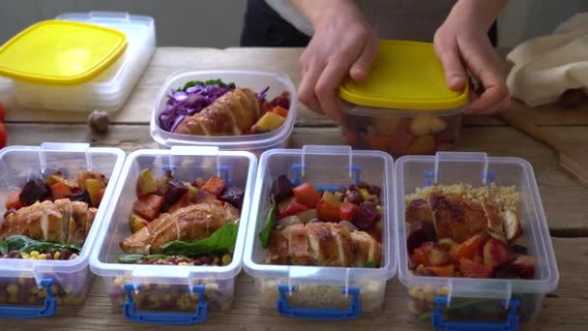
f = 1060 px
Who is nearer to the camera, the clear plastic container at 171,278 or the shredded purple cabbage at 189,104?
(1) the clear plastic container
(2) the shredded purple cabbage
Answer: 1
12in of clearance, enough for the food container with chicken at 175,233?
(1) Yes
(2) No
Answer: 1
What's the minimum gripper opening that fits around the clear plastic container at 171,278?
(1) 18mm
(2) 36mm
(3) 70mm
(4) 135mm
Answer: 4
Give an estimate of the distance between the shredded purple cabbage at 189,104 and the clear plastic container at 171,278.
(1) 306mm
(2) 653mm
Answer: 1
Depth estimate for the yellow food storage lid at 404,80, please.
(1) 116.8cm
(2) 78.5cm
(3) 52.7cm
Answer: 1
